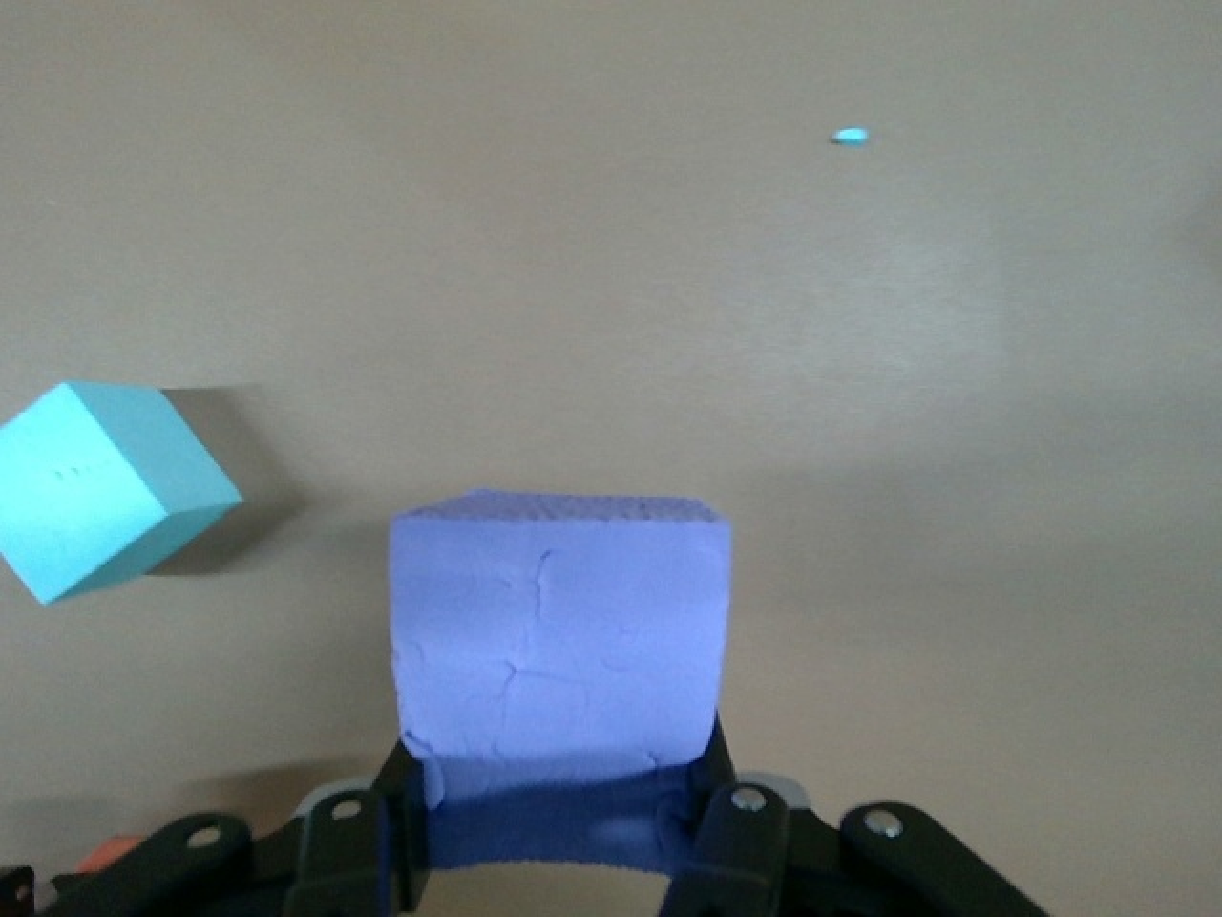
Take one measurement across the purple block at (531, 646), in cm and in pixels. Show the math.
True size ≈ 5.5 cm
Endpoints: (394, 651), (724, 640)
Size in pixels = √((724 - 394)² + (651 - 640)²) = 330 px
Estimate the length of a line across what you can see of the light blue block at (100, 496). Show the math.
True size ≈ 7.8 cm
Endpoints: (32, 405), (152, 566)
Size in pixels = √((152 - 32)² + (566 - 405)²) = 201 px
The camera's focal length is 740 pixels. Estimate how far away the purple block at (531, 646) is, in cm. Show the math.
Distance from the camera = focal length · true size / size in pixels = 740 · 5.5 / 330 = 12.3 cm
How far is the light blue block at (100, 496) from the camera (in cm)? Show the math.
Distance from the camera = focal length · true size / size in pixels = 740 · 7.8 / 201 = 28.7 cm
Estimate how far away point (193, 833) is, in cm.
10.5
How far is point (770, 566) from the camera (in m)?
0.330
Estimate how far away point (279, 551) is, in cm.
32.6
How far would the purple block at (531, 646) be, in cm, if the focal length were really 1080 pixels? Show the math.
Distance from the camera = focal length · true size / size in pixels = 1080 · 5.5 / 330 = 18.0 cm
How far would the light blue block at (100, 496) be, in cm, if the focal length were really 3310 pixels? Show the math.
Distance from the camera = focal length · true size / size in pixels = 3310 · 7.8 / 201 = 128.4 cm
